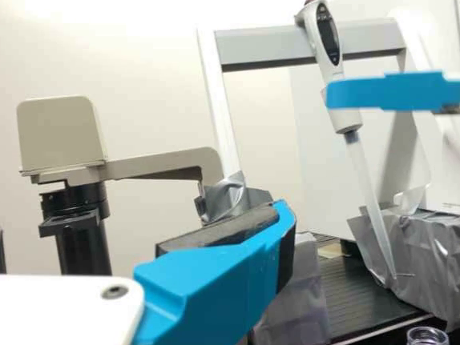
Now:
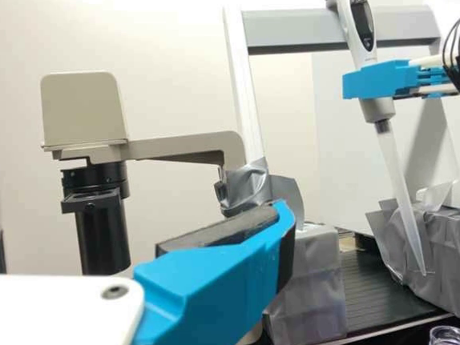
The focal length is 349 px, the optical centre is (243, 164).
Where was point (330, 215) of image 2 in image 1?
[315, 222]
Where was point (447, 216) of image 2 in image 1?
[422, 219]
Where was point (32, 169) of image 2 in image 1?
[16, 191]
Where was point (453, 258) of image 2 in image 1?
[429, 259]
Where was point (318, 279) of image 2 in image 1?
[299, 288]
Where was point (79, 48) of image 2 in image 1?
[60, 68]
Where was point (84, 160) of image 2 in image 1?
[62, 183]
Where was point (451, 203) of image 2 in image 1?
[426, 206]
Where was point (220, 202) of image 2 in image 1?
[201, 216]
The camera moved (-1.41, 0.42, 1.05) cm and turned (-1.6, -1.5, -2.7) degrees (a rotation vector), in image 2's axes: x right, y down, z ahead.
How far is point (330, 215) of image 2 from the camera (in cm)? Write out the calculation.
In image 1: (315, 222)
Lens distortion: small
Without the rotation = (315, 222) rotated by (1.6, 1.5, 2.7) degrees = (322, 216)
Parallax in x = 322 - 330 = -8 px, too small to triangulate
Depth by eye: about 71.1 cm
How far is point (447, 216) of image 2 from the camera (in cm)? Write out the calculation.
In image 1: (422, 219)
Lens distortion: small
Without the rotation = (422, 219) rotated by (1.6, 1.5, 2.7) degrees = (430, 218)
Parallax in x = 430 - 447 = -17 px
Pixels from centre = 430 - 243 = 187 px
Depth = (focal length * move right - pixels from centre * move ahead) / parallax = (349 * (-1.41) - 187 * 1.05) / (-17) = (-492.09 - 196.35) / (-17) = -688.44 / (-17) = 40.5 cm
